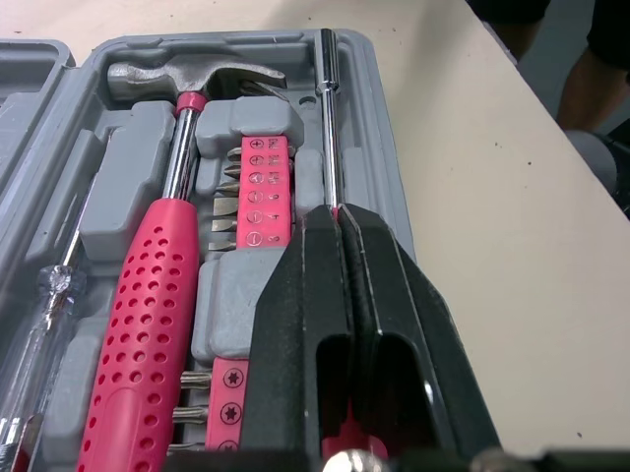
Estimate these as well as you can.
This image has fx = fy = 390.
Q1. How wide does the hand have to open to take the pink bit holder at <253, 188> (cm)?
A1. Around 1.5 cm, I'd say.

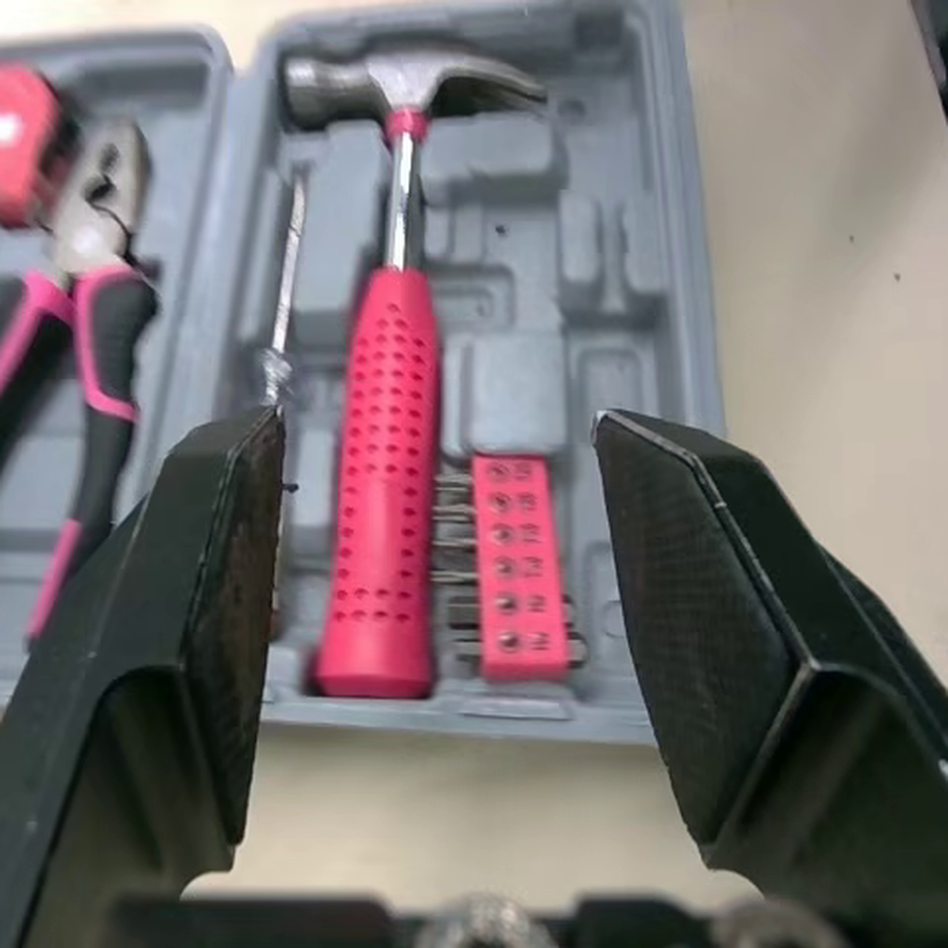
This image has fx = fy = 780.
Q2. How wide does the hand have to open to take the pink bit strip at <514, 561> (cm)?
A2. Around 1.7 cm, I'd say.

